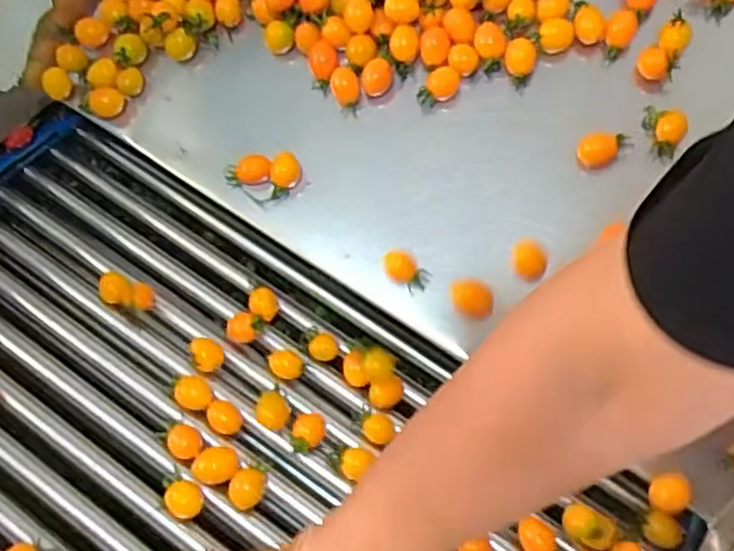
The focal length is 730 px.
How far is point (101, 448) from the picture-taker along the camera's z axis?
0.547 metres

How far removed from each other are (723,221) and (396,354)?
0.433m

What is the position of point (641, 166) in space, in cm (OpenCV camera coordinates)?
(21.2, -8.4, 56.6)

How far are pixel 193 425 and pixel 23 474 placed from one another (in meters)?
0.122

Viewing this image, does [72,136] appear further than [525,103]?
Yes

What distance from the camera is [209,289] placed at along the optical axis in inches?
24.73

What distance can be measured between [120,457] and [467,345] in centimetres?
27.9

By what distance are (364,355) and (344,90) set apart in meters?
0.215

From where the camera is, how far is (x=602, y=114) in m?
0.591

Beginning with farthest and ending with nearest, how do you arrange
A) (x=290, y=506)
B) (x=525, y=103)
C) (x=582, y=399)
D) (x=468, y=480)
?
(x=525, y=103), (x=290, y=506), (x=468, y=480), (x=582, y=399)

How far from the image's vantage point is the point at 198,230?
656 millimetres

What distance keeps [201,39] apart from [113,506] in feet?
1.246

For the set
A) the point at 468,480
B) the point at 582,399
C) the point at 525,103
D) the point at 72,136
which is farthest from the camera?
the point at 72,136

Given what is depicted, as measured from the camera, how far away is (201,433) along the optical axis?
0.546 m

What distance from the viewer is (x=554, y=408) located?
0.277 meters

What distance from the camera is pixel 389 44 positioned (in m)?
0.597

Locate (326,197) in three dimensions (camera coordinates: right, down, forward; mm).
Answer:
(-33, -63, 595)

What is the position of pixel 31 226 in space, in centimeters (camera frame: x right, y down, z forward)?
(-29.0, -4.2, 63.2)

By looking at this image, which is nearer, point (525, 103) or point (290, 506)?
point (290, 506)

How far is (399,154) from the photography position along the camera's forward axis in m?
0.600

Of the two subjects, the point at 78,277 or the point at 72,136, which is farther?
the point at 72,136

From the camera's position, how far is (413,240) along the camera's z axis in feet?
1.912
